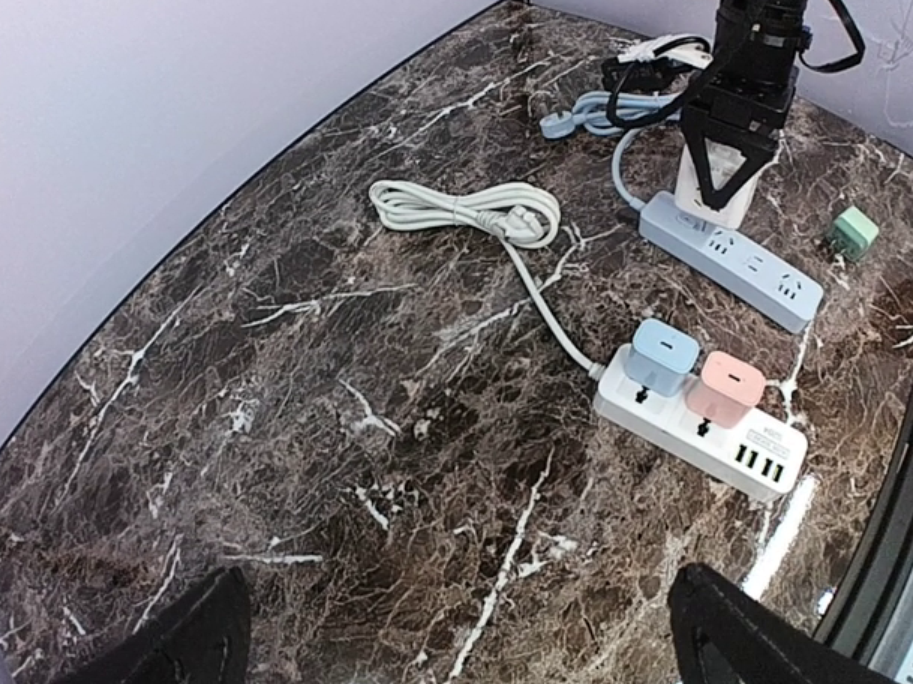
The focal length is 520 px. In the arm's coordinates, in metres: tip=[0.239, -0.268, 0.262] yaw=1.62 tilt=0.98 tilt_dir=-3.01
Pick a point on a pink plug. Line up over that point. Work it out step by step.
Pink plug: at (730, 387)
Where the gripper would land: (514, 610)
Error right in the picture ≈ 0.144 m
Error up in the picture ≈ 0.115 m
Picture right, in the arm's axes = (cos(yaw), sin(yaw)) = (cos(1.62), sin(1.62)) = (-0.049, 0.999)
Picture up, in the arm's axes = (-sin(yaw), cos(yaw)) = (-0.999, -0.049)
Move = error right * picture right + error up * picture up = 0.144 * (-0.049, 0.999) + 0.115 * (-0.999, -0.049) = (-0.122, 0.138) m
New position = tip + move = (0.239, -0.268) + (-0.122, 0.138) = (0.117, -0.130) m
Length of the move = sqrt((-0.122)^2 + 0.138^2) = 0.184 m
Lined up before the move (within 0.02 m)? 0.184 >= 0.02, so no
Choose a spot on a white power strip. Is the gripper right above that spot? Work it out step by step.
White power strip: at (757, 456)
Where the gripper would land: (514, 610)
Error right in the picture ≈ 0.172 m
Error up in the picture ≈ 0.080 m
Picture right, in the arm's axes = (cos(yaw), sin(yaw)) = (cos(1.62), sin(1.62)) = (-0.049, 0.999)
Picture up, in the arm's axes = (-sin(yaw), cos(yaw)) = (-0.999, -0.049)
Move = error right * picture right + error up * picture up = 0.172 * (-0.049, 0.999) + 0.080 * (-0.999, -0.049) = (-0.088, 0.168) m
New position = tip + move = (0.239, -0.268) + (-0.088, 0.168) = (0.151, -0.100) m
Length of the move = sqrt((-0.088)^2 + 0.168^2) = 0.190 m
Lined up (within 0.02 m)? 0.190 >= 0.02, so no
